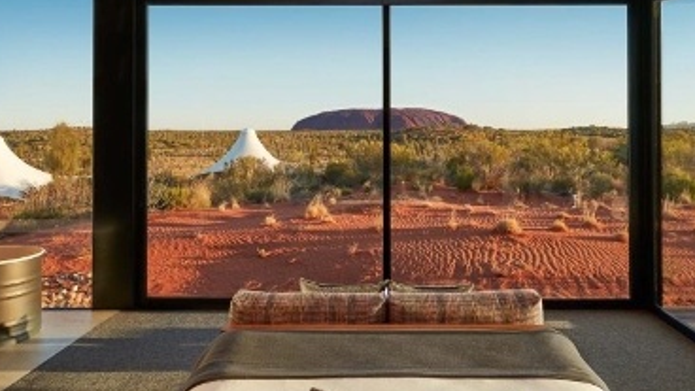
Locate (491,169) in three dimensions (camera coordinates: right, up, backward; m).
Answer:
(1.15, 0.21, -5.52)

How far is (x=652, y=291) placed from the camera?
5233 mm

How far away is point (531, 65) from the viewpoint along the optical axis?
542 cm

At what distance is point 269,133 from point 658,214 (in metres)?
3.03

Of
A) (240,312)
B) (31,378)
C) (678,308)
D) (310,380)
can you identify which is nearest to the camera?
(310,380)

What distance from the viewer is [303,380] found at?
8.19ft

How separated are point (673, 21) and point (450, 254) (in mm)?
2421

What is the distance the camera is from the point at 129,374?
13.5ft

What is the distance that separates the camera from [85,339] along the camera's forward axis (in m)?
4.81

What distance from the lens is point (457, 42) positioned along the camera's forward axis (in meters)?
5.39

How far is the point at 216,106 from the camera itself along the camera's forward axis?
557cm

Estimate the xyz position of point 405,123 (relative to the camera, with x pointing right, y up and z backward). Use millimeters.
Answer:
(447, 556, -5361)

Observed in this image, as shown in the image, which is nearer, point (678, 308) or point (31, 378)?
point (31, 378)

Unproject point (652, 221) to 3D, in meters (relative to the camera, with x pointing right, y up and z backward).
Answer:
(2.29, -0.20, -5.17)

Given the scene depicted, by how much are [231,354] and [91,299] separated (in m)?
3.21

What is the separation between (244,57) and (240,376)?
11.5 feet

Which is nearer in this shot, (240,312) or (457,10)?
(240,312)

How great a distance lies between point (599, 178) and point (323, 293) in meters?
3.05

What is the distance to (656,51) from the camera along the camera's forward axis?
503 cm

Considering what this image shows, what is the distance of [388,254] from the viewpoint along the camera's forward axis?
17.6ft

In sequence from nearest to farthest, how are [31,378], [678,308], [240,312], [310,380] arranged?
[310,380], [240,312], [31,378], [678,308]

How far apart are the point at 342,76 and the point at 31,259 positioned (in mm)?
2535

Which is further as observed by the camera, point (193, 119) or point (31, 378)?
point (193, 119)
